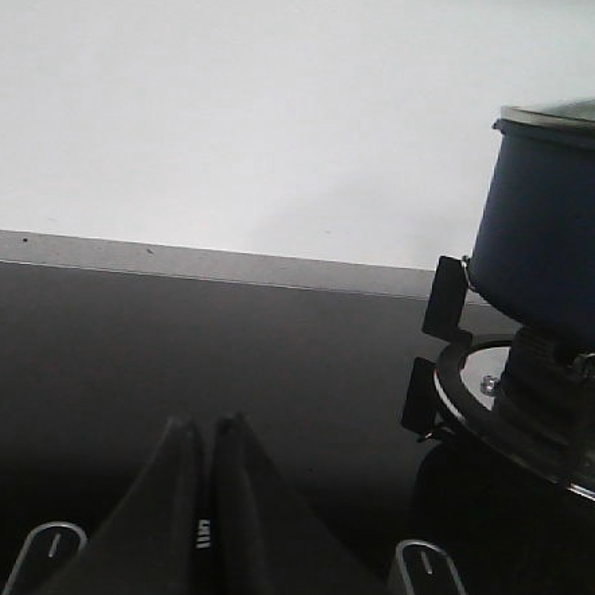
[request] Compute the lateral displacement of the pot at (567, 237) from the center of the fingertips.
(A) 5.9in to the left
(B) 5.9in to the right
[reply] B
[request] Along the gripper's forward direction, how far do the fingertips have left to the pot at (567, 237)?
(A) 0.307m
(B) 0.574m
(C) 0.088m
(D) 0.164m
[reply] D
